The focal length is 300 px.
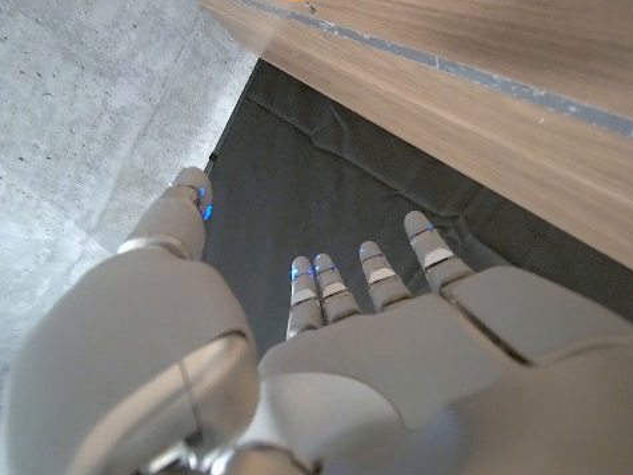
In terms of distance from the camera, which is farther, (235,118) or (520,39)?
(235,118)

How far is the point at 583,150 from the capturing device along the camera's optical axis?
250mm

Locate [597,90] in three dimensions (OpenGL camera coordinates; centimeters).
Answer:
(17.3, 8.3, -19.4)

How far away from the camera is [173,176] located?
102.5 centimetres

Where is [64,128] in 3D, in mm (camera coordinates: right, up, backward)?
(-682, 269, -775)

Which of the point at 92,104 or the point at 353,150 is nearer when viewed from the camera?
the point at 353,150

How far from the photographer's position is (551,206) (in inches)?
15.00

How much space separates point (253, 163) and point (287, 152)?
130mm

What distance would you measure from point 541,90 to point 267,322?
2.026 feet

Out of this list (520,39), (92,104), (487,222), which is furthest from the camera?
(92,104)

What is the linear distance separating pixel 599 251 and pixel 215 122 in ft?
3.330

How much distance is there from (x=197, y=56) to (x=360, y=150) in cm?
59.8

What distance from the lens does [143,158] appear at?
932 mm

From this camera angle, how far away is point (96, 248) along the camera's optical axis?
0.991 metres

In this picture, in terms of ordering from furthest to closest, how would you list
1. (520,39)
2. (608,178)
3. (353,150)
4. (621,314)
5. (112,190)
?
(112,190) → (353,150) → (621,314) → (608,178) → (520,39)

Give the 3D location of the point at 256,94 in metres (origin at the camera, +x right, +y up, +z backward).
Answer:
(-0.191, 0.412, -0.933)

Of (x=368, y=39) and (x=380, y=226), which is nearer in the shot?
(x=368, y=39)

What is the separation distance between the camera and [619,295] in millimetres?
371

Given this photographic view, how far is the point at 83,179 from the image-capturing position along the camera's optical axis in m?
0.862

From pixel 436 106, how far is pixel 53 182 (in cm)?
100.4

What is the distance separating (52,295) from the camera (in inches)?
38.62

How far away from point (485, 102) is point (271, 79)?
75.7 cm

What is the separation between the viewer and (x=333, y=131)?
2.315 feet
